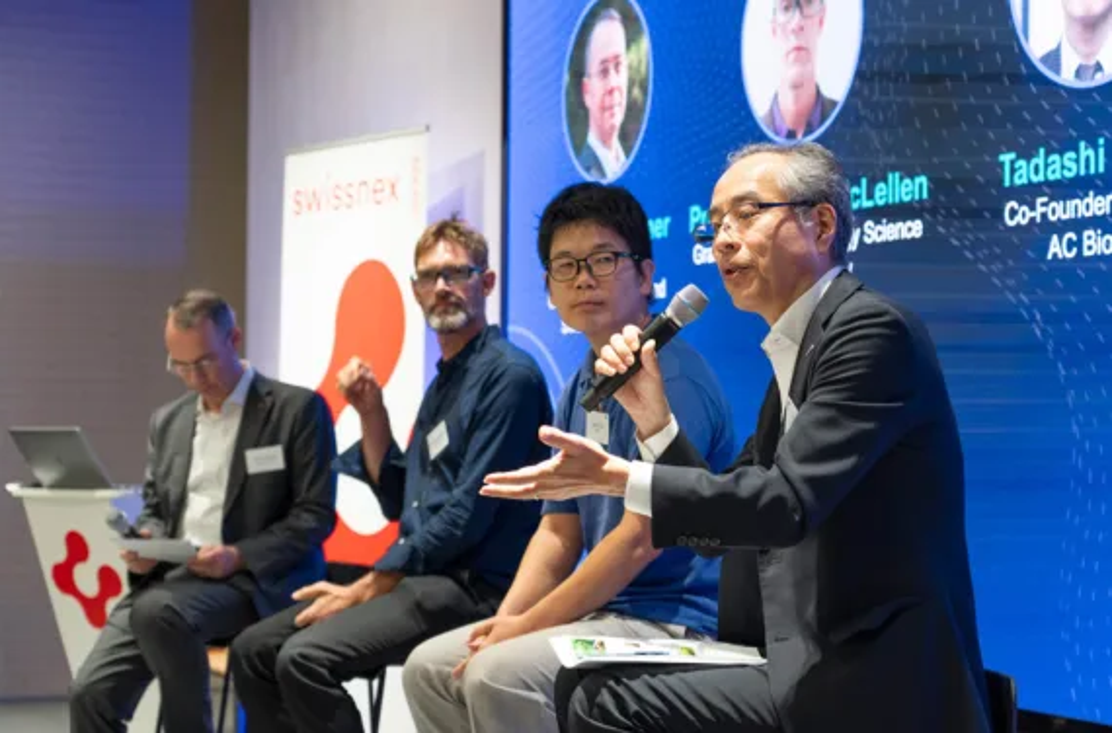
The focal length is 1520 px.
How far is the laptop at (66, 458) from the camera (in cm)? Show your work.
Edge pixels: (8, 429), (111, 487)
Real size ≈ 38.2 cm
Apparent size = √((111 - 8)² + (487 - 429)²) = 118 px
Distance from the camera = focal length × real size / apparent size = 1520 × 38.2 / 118 = 492.1 cm
